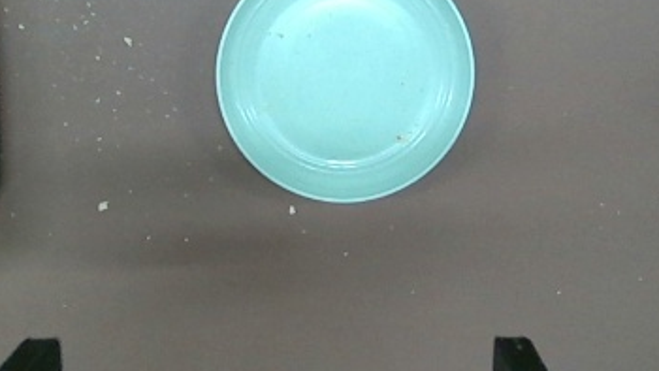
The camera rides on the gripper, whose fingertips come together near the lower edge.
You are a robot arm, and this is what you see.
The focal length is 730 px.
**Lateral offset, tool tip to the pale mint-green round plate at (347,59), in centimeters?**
It's 2.6 centimeters to the right.

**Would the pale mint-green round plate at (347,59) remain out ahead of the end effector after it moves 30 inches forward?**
No

